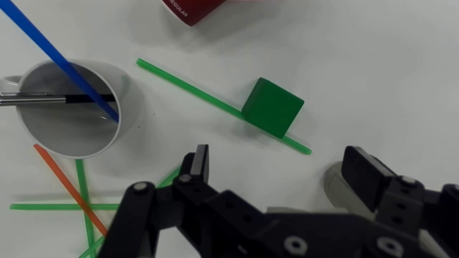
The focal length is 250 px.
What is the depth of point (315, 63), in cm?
30.4
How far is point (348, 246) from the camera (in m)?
0.07
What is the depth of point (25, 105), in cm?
22.3
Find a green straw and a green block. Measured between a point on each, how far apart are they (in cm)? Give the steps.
Green straw: at (142, 63), depth ≈ 29.7 cm
Green block: at (273, 106), depth ≈ 26.7 cm
Gap in the image plane ≈ 16.2 cm
Depth gap = 29.7 - 26.7 = 3.0 cm
Total distance = sqrt(gap in the image plane^2 + depth gap^2) = sqrt(16.2^2 + 3.0^2) = 16.5 cm
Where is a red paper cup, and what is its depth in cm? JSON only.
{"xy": [190, 10], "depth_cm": 23.9}
